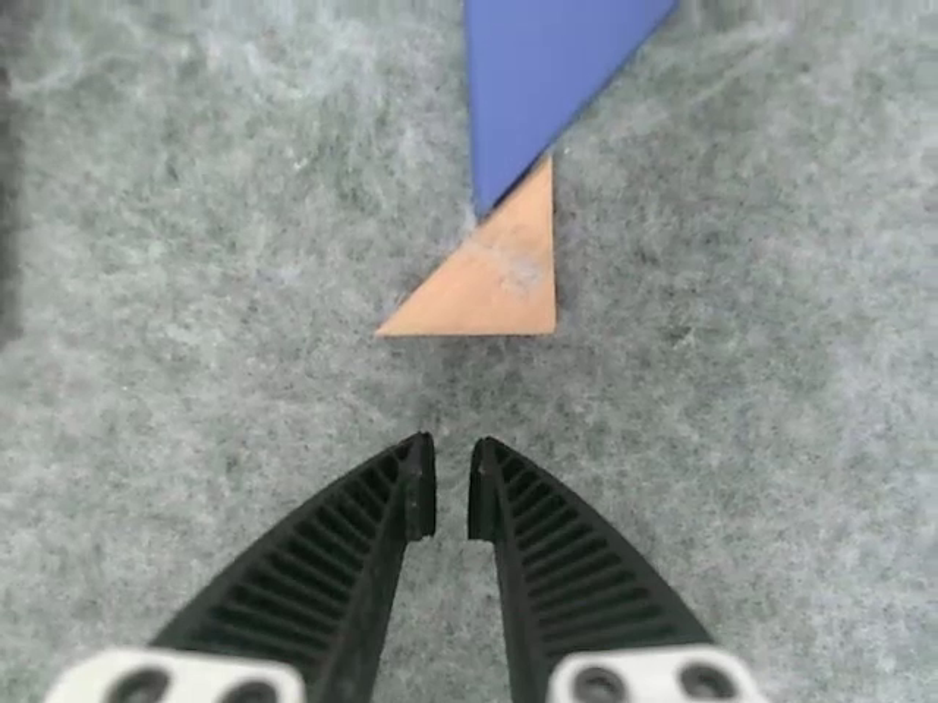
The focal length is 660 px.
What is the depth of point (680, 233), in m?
0.14
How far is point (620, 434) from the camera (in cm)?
14.2
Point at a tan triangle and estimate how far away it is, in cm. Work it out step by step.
Location: (497, 277)
Opposite edges: (462, 243), (552, 331)
Size in the image = √((552 − 462)² + (331 − 243)²) = 126 px
Actual size ≈ 2.5 cm
Distance = focal length × actual size / size in the image = 660 × 2.5 / 126 = 13.1 cm
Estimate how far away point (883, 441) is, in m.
0.15
